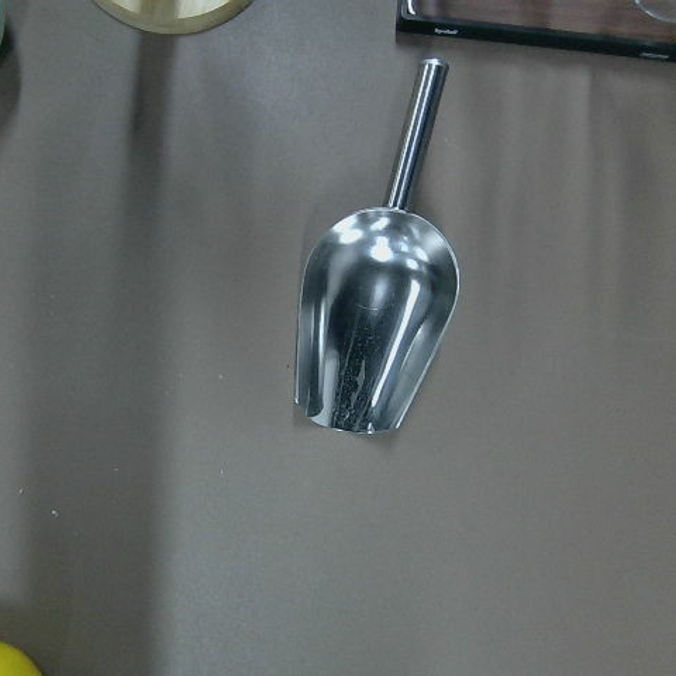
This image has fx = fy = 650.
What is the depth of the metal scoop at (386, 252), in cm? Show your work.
Physical size: about 23.9 cm
Edges: (351, 431), (425, 61)
Size in pixels = sqrt((425 - 351)^2 + (431 - 61)^2) = 377 px
Distance from the camera = focal length * physical size / size in pixels = 650 * 23.9 / 377 = 41.2 cm
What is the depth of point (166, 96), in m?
0.451
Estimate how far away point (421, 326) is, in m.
0.423
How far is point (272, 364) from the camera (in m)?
0.444
